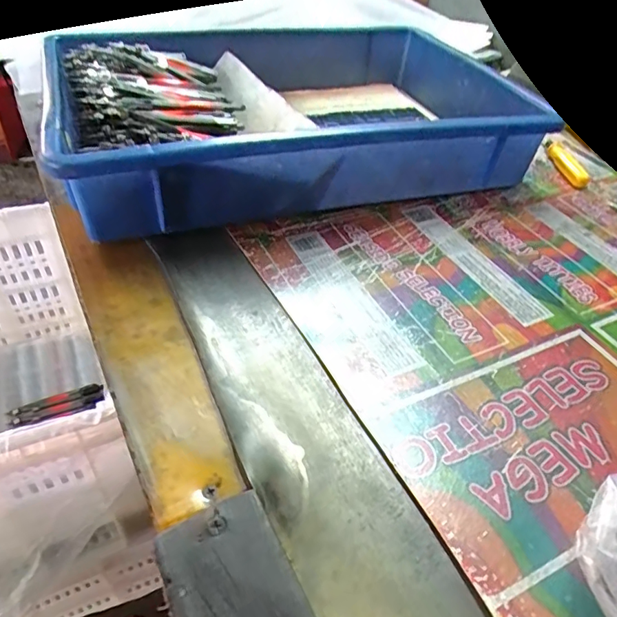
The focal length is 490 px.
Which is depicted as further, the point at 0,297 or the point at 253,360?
the point at 0,297

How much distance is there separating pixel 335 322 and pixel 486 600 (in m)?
0.17

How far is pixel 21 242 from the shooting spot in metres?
0.61

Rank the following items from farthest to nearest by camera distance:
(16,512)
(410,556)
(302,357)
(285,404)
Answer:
(16,512), (302,357), (285,404), (410,556)

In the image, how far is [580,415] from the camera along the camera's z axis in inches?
11.49

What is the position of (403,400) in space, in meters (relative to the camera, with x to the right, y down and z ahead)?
(0.056, 0.054, 0.290)

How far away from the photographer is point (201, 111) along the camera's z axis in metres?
0.40

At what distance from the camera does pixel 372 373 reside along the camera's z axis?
0.995 feet

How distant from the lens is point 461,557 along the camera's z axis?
227 millimetres

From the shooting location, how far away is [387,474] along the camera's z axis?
0.26 meters

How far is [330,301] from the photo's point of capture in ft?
1.13

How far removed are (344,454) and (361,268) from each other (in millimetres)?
159

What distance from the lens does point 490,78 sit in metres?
0.51

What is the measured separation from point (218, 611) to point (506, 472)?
6.21 inches

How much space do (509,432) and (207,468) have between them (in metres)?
0.17

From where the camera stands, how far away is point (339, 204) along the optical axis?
1.387 ft

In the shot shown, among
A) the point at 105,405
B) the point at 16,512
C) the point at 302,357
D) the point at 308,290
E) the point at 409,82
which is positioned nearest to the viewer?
the point at 302,357

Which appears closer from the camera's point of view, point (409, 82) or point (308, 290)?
point (308, 290)

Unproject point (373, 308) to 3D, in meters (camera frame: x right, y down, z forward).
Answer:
(0.046, 0.000, 0.347)

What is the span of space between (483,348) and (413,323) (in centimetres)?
4.8

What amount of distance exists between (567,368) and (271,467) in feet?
0.66

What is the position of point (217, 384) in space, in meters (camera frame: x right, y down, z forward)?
(-0.052, 0.043, 0.281)

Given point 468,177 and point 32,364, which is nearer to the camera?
point 468,177
